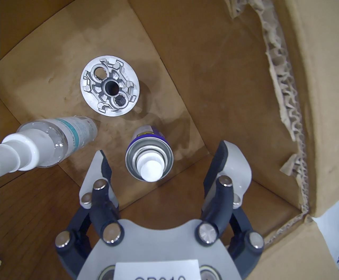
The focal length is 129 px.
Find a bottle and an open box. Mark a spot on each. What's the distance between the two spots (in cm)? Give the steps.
Bottle: at (53, 141), depth ≈ 11.1 cm
Open box: at (237, 67), depth ≈ 7.4 cm
Difference in the image plane ≈ 14.8 cm
Depth difference = 11.1 - 7.4 = 3.7 cm
Distance = √(difference in the image plane² + depth difference²) = √(14.8² + 3.7²) = 15.3 cm
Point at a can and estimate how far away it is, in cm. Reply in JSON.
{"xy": [149, 156], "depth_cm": 10.8}
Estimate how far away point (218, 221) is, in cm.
6.3
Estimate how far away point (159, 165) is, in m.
0.107
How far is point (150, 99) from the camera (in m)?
0.195
